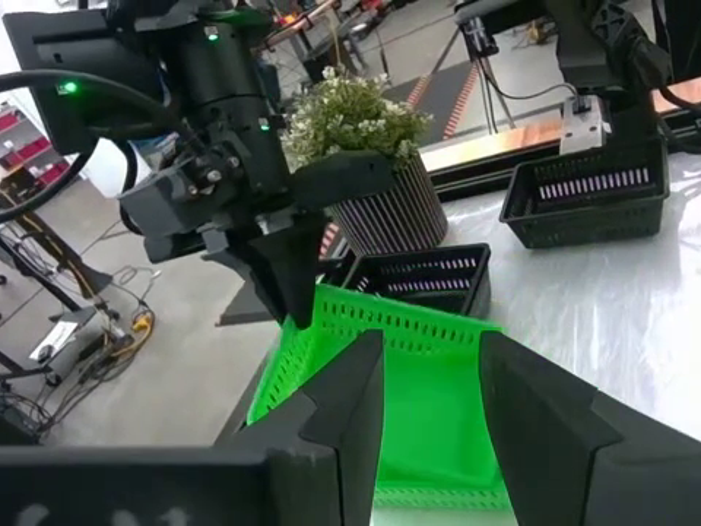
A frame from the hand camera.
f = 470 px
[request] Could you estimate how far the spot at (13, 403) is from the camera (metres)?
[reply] Its depth is about 2.689 m.
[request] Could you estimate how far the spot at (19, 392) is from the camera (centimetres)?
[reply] Estimated at 298.7 cm.
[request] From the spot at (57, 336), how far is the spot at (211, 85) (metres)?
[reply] Looks like 3.328 m.
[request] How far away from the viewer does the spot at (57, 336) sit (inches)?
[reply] 121.2 in or so.
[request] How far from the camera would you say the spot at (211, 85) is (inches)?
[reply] 11.6 in or so.
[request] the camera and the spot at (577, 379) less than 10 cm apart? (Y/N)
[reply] Y
